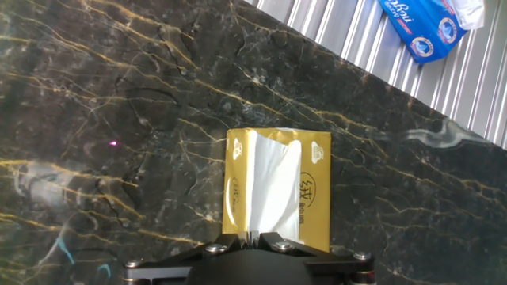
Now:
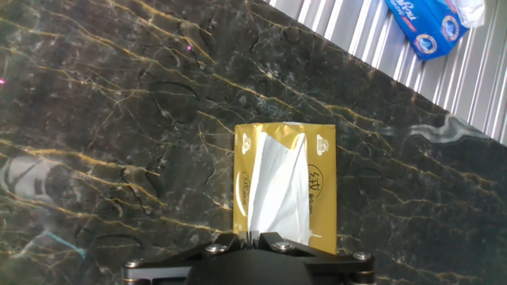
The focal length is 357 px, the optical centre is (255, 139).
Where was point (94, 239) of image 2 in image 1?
[68, 253]
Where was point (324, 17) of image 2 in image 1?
[314, 20]
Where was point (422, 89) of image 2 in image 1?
[419, 93]
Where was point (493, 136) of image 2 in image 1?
[495, 141]
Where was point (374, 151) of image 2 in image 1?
[367, 158]
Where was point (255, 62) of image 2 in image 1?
[240, 67]
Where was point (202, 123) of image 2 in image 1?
[183, 131]
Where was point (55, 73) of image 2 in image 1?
[26, 80]
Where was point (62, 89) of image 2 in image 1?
[33, 96]
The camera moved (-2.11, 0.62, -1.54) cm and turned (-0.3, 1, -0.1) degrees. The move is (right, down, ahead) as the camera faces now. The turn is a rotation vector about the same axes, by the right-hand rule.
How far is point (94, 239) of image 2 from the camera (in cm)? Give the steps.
Match in image 1: (68, 253)
Lens distortion: small
Without the rotation = (68, 253) rotated by (0.3, -1, 0.1) degrees = (60, 252)
Shift in x = 60 - 94 = -34 px
Pixels from centre = 60 - 255 = -195 px
Depth = (focal length · move right - pixels from centre · move ahead) / shift = (357 · (-2.11) - (-195) · (-1.54)) / (-34) = (-753.27 - 300.3) / (-34) = -1053.57 / (-34) = 31.0 cm
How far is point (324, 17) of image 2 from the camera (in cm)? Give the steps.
Match in image 1: (314, 20)
Lens distortion: small
Without the rotation = (314, 20) rotated by (0.3, -1, 0.1) degrees = (308, 18)
Shift in x = 308 - 324 = -16 px
Pixels from centre = 308 - 255 = 53 px
Depth = (focal length · move right - pixels from centre · move ahead) / shift = (357 · (-2.11) - 53 · (-1.54)) / (-16) = (-753.27 - (-81.62)) / (-16) = -671.65 / (-16) = 42.0 cm
